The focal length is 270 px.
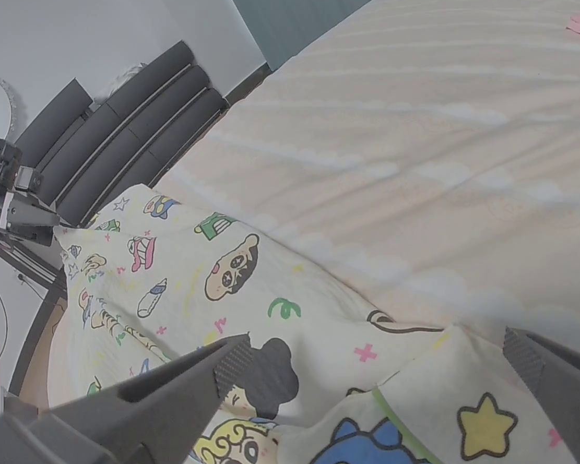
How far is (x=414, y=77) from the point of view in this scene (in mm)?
233

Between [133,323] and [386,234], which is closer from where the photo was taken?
[386,234]

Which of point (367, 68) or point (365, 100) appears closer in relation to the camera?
point (365, 100)

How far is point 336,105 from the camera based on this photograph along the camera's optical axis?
0.27m

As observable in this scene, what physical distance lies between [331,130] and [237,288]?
0.550 feet

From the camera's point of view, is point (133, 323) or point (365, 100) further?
point (365, 100)

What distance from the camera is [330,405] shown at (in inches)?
4.43

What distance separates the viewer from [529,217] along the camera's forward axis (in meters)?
0.10

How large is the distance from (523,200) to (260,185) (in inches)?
8.34

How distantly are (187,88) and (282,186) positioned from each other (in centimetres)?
173.9

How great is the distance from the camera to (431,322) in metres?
0.11

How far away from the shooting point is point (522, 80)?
154 millimetres

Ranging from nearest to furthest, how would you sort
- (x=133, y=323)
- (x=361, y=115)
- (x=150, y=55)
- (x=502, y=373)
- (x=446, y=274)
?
(x=502, y=373)
(x=446, y=274)
(x=133, y=323)
(x=361, y=115)
(x=150, y=55)

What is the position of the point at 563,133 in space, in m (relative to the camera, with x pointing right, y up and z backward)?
(0.178, 0.064, -0.112)

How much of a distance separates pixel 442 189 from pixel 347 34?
0.45 meters

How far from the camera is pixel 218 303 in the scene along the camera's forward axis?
17.7cm

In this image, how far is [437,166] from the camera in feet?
0.51

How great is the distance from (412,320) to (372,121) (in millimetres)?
178

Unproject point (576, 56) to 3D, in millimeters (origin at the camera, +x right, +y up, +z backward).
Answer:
(271, 174, -131)

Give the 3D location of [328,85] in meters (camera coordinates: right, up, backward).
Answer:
(0.042, 0.186, -0.315)

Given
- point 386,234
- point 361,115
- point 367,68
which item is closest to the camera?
point 386,234

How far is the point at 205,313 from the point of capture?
0.18m

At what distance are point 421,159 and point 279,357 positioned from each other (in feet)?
0.50
